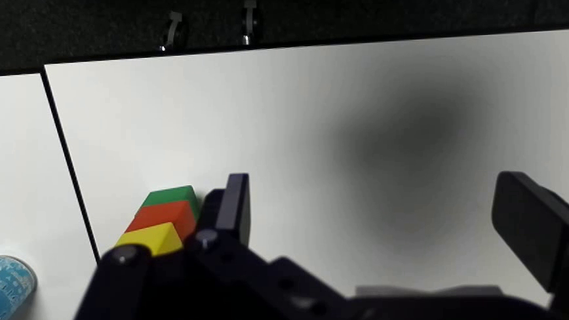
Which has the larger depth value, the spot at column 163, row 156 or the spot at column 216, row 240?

spot at column 163, row 156

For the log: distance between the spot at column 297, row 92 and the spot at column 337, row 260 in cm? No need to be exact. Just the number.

20

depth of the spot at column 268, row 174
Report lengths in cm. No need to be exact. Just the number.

49

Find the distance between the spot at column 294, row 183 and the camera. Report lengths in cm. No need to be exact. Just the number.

49

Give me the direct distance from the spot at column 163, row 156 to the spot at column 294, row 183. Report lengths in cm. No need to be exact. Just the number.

13

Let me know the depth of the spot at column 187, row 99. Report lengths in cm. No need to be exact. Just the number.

45

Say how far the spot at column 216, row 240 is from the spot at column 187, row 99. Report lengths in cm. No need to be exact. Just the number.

35

